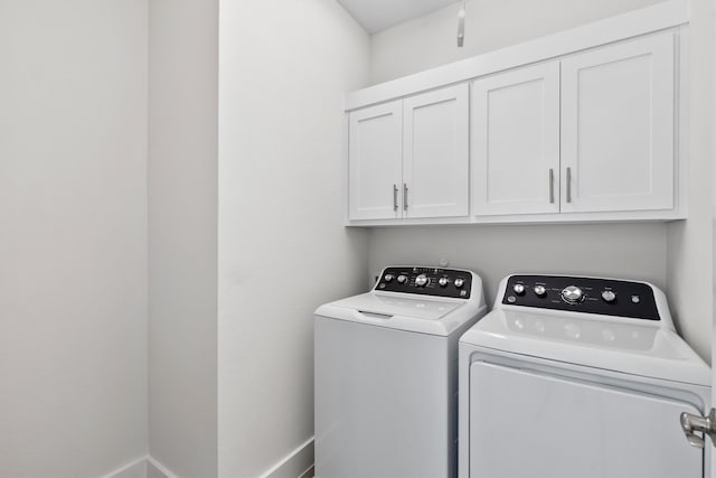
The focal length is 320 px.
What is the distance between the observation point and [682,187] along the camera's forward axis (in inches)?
47.8

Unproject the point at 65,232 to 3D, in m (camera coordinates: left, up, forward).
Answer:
(1.24, 0.03, 1.38)

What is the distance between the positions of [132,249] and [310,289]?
901mm

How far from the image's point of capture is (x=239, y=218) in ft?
4.62

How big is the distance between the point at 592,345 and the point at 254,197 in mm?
1423

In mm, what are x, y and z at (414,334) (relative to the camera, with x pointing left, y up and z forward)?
(-231, -389, 1330)

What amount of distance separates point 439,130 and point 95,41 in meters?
1.67

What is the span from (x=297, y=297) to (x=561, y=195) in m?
1.34

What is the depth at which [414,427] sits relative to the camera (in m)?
1.32

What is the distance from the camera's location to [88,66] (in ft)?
4.74

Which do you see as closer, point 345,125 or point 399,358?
point 399,358

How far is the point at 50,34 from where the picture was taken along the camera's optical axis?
1332 mm

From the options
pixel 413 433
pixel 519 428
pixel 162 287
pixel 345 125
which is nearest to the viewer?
pixel 519 428

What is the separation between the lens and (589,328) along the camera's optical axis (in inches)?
50.9

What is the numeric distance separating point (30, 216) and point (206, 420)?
108 centimetres

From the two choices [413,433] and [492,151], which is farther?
[492,151]

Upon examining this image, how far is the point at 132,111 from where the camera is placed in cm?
160

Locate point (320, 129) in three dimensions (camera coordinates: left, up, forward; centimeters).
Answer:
(21, 63, 186)

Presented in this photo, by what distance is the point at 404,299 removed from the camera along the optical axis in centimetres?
182

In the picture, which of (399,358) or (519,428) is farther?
(399,358)

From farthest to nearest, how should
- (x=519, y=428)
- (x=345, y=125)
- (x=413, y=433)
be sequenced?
(x=345, y=125)
(x=413, y=433)
(x=519, y=428)

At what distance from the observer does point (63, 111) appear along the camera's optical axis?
1.37m

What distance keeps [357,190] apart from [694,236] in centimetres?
150
